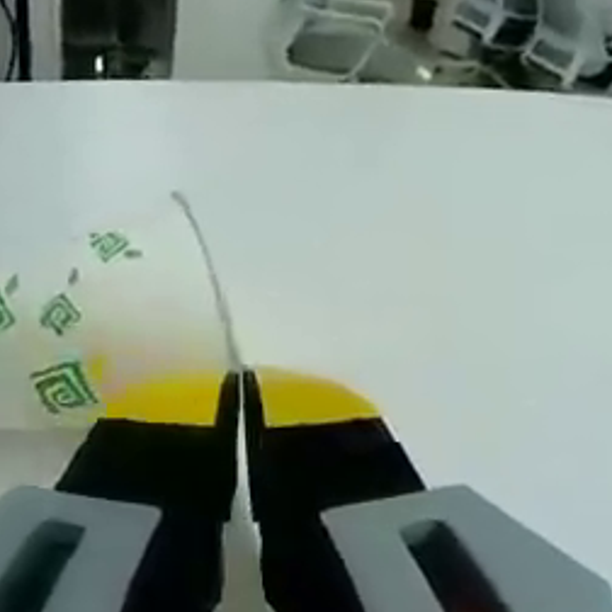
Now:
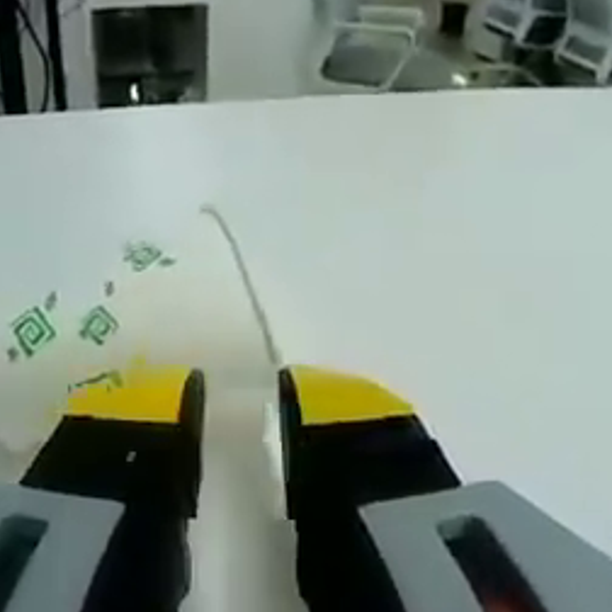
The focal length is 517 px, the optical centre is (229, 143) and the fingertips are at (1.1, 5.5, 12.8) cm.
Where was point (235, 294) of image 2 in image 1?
[200, 290]
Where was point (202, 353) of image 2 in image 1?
[165, 349]
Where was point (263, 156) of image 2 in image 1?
[223, 142]
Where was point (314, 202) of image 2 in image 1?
[272, 192]
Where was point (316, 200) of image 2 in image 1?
[275, 190]
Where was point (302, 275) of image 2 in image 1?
[260, 267]
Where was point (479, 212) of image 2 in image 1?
[437, 213]
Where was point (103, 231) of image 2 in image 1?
[62, 211]
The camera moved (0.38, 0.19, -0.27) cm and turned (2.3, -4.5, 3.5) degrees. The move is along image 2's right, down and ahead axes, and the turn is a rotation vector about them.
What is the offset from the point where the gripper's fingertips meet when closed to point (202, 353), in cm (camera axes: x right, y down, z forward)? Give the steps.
Match in image 1: (165, 349)
Lens distortion: too large to triangulate
Depth by eye ≈ 13.6 cm
Right of the camera ≈ -0.7 cm
Down from the camera ≈ 5.9 cm
From the fingertips = (right, down, depth) - fingertips = (-0.7, 5.9, 13.6) - (1.1, 5.5, 12.8) = (-1.8, 0.4, 0.8) cm
Would the fingertips close on that exact spot? maybe
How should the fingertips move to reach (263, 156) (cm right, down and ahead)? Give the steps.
Match in image 1: (223, 142)
Lens distortion: small
With the camera's turn undone = (223, 142) rotated by (-2.3, 4.5, -3.5) degrees = (264, 162)
Disparity in y = 162 - 156 = 6 px, too small to triangulate
Depth by eye ≈ 35.5 cm
Right of the camera = (x - centre x) · depth / focal length = (263 - 229) · 35.5 / 517 = 2.3 cm
Down from the camera = (y - centre y) · depth / focal length = (156 - 143) · 35.5 / 517 = 0.9 cm
From the fingertips = (right, down, depth) - fingertips = (2.3, 0.9, 35.5) - (1.1, 5.5, 12.8) = (1.2, -4.6, 22.7) cm
Would the fingertips close on that exact spot? no
